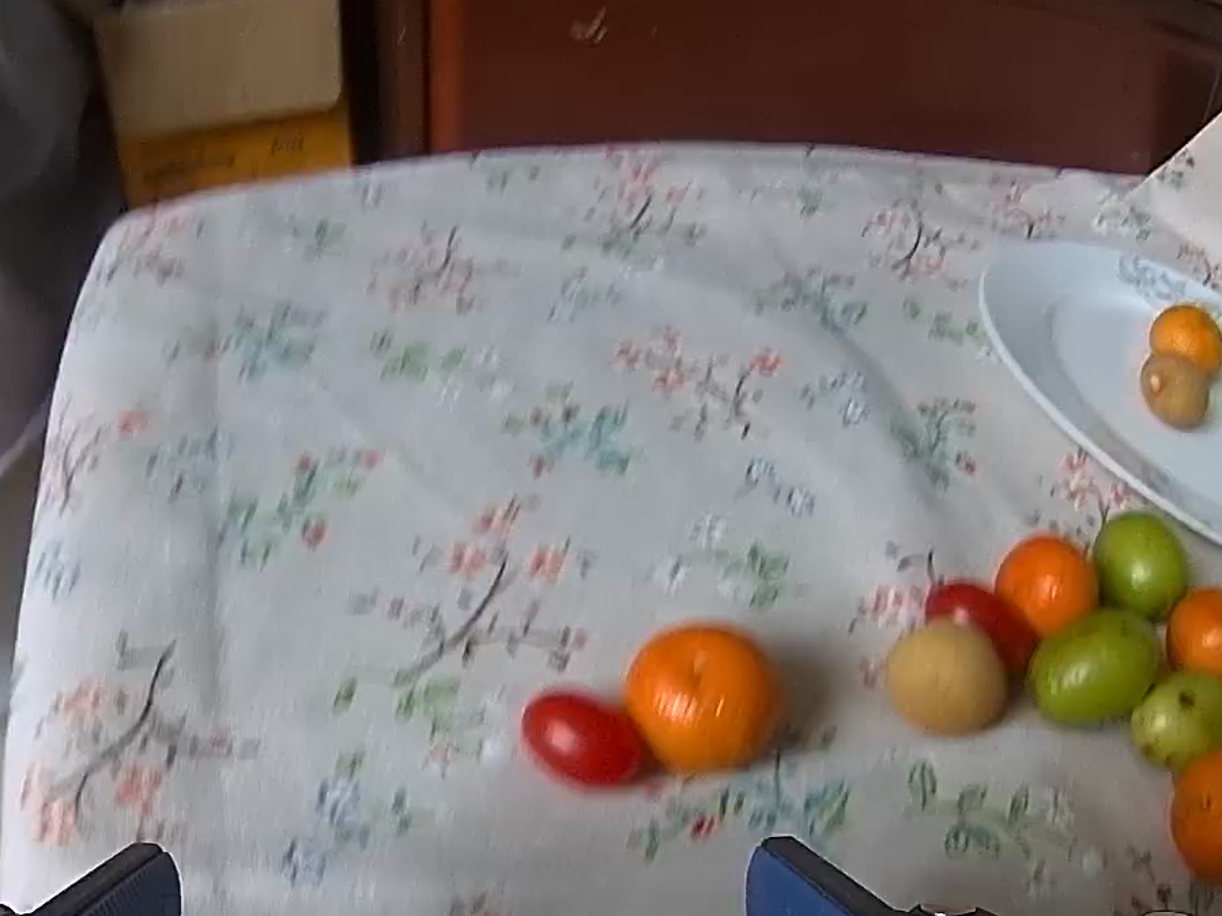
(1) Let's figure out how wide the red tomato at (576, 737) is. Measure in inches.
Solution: 0.7 inches
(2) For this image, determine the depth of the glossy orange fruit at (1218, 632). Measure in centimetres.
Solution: 21.9 centimetres
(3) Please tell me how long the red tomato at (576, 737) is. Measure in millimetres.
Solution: 28 millimetres
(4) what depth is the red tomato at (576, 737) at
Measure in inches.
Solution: 8.3 inches
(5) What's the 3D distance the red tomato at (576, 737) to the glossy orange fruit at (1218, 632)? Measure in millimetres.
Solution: 180 millimetres
